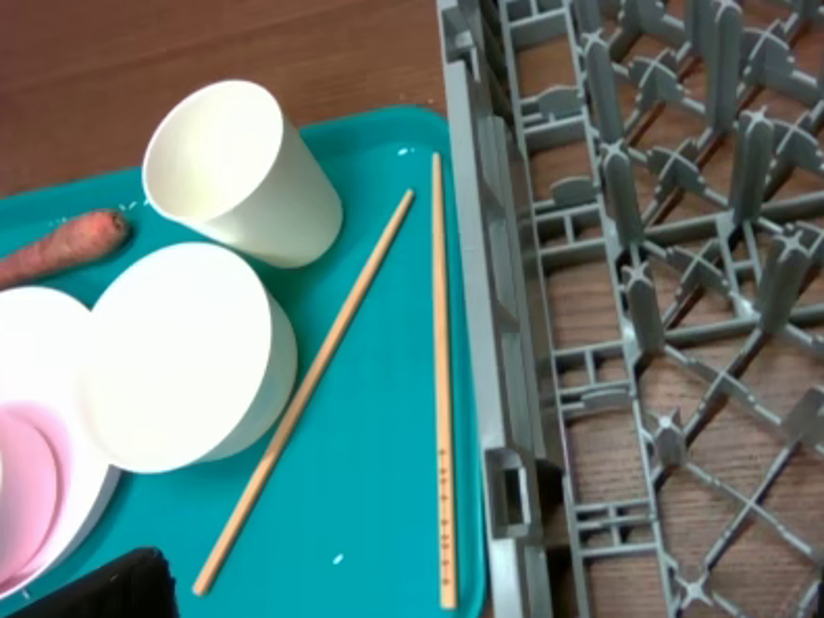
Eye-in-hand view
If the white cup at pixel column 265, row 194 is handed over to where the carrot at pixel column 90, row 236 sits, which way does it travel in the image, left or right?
Left.
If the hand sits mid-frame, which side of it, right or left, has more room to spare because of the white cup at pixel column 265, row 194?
Right.
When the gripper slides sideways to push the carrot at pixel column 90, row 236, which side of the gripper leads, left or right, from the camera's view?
Left.
